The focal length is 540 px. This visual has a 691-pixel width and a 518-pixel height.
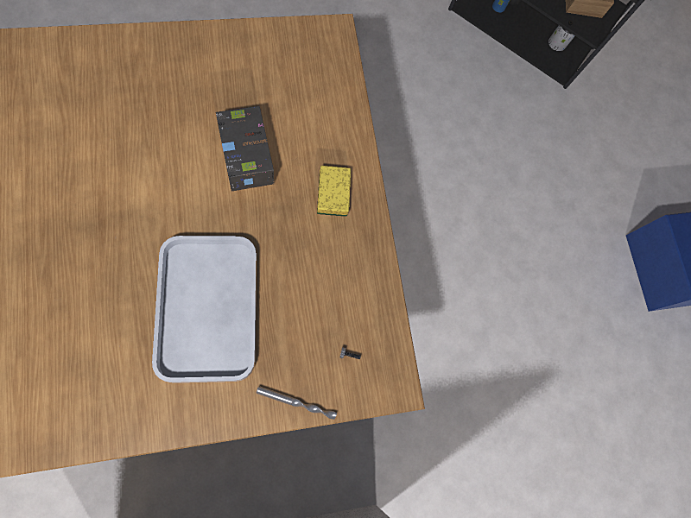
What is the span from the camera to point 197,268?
36.91 inches

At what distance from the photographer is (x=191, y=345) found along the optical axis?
0.901 m

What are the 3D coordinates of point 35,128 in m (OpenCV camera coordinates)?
(-0.556, -0.235, 0.975)

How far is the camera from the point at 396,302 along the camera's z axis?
96.7 cm

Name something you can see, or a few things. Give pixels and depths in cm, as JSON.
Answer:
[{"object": "sponge", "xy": [333, 191], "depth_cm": 98.1}, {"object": "box", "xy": [245, 148], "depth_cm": 94.7}, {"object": "tray", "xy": [205, 310], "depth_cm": 91.9}]

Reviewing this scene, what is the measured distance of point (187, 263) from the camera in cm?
93.8

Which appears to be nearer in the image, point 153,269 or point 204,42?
point 153,269

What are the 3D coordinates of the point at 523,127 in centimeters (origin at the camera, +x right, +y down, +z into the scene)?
(67.1, -49.5, 204.2)

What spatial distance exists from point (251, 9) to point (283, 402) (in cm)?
166.5

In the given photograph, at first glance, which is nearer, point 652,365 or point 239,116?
point 239,116

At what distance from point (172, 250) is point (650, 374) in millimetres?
1652

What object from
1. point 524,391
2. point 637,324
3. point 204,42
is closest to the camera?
point 204,42

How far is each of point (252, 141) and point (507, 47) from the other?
1.553 metres

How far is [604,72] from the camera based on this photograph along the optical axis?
2157 millimetres

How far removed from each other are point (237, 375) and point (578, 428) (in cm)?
131.2

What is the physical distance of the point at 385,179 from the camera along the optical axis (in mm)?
1914

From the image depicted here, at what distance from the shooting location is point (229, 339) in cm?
91.1

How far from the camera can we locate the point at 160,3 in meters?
1.999
